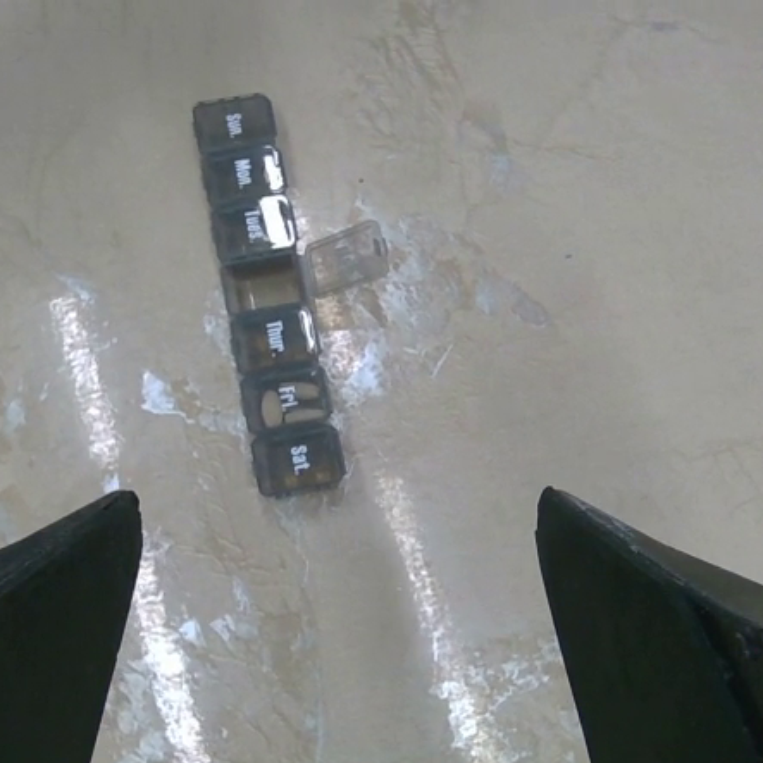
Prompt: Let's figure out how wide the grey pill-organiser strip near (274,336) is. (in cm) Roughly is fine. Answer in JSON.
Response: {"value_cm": 4}

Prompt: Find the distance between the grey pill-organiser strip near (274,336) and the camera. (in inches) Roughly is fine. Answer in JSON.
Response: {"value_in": 12}

